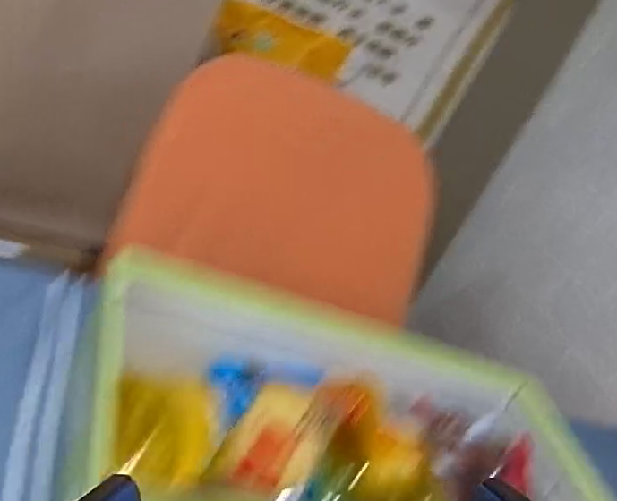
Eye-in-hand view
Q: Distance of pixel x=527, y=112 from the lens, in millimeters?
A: approx. 1141 mm
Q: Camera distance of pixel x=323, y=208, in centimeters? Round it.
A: approx. 77 cm
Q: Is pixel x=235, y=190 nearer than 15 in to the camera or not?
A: no
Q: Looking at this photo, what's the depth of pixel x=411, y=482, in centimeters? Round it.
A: approx. 33 cm
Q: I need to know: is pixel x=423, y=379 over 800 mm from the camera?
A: no
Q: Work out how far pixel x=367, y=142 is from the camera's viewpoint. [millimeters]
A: approx. 775 mm
